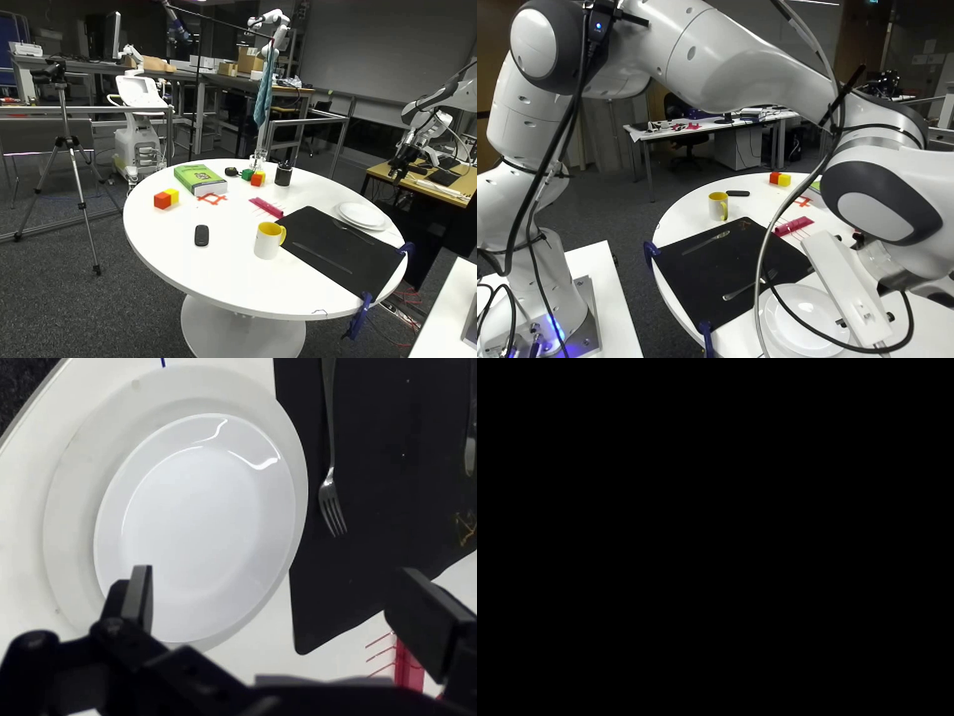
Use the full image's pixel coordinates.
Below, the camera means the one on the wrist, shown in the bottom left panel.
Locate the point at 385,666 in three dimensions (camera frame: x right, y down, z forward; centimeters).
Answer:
(20.1, 17.9, 63.3)

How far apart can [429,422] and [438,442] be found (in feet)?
0.12

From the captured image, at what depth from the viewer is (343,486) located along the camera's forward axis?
0.46 meters

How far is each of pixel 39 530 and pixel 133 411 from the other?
0.11 meters

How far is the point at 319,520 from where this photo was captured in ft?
1.50

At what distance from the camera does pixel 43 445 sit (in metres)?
0.27

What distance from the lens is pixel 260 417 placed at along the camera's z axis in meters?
0.35

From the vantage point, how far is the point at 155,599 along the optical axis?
35.2cm

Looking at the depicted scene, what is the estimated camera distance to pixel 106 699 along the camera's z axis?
0.366ft

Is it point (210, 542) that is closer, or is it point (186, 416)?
point (186, 416)

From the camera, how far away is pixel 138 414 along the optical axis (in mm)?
289

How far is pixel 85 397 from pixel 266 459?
15.9cm

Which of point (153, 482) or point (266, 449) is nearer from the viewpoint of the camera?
point (153, 482)

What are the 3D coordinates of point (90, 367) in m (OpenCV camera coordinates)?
(-0.100, -0.115, 0.279)

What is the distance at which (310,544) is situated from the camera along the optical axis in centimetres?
46.0

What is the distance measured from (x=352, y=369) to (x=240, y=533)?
0.19 metres

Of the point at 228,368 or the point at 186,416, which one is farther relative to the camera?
the point at 228,368

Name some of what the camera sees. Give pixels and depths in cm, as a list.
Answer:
- larger plate (72, 522): 28.2 cm
